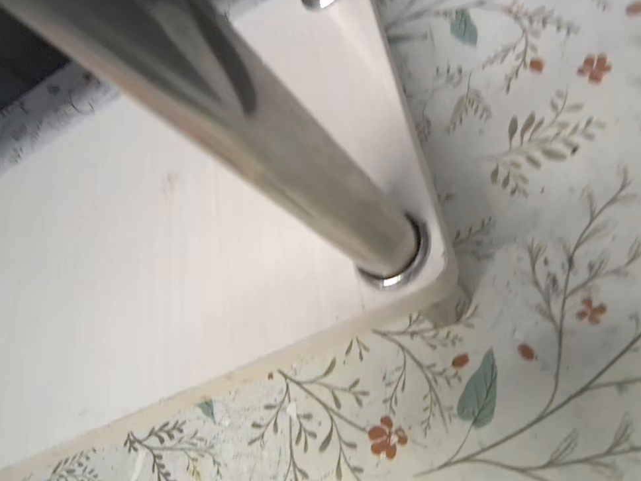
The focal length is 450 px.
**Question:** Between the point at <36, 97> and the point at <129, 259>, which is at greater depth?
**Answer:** the point at <36, 97>

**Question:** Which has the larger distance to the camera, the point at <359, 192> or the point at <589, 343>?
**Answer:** the point at <589, 343>

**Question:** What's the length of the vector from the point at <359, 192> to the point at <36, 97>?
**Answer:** approx. 0.540 metres

